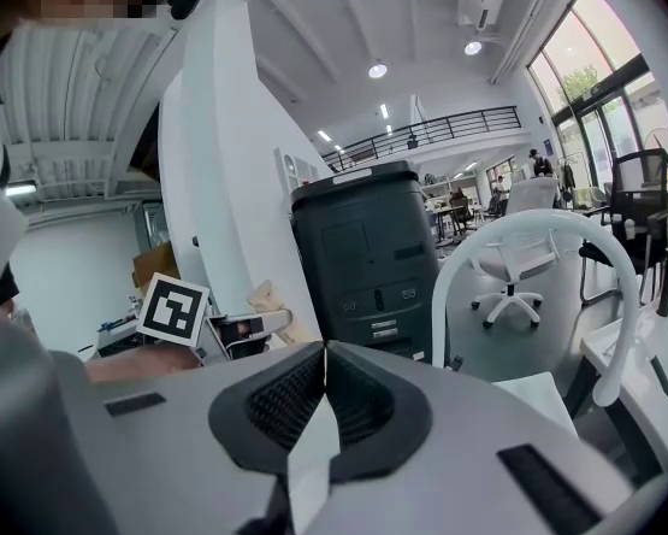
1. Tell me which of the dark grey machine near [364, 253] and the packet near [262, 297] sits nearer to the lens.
packet
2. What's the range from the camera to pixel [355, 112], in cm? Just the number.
444.5
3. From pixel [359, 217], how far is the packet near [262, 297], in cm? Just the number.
45.8
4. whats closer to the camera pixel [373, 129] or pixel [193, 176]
pixel [193, 176]
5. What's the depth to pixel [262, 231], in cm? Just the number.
48.7
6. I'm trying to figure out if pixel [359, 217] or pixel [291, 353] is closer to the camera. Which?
pixel [291, 353]
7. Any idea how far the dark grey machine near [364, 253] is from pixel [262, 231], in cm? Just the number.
34.8
